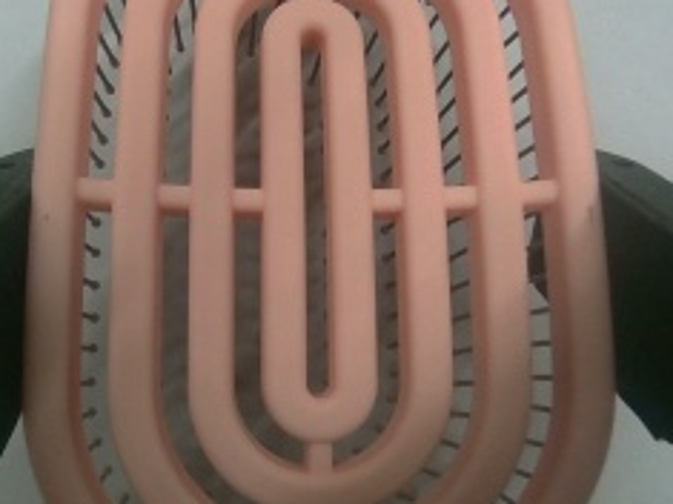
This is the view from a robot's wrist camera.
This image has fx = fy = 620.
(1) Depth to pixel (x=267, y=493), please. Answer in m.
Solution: Approximately 0.072 m.
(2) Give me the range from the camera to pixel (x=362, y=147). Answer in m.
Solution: Roughly 0.078 m from the viewpoint.
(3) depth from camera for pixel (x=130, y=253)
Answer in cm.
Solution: Looks like 7.2 cm.
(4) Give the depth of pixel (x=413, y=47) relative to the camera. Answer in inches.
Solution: Approximately 3.2 in.
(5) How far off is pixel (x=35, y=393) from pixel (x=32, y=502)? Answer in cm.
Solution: Looks like 4.1 cm.
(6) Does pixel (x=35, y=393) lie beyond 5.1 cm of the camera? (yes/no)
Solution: Yes.
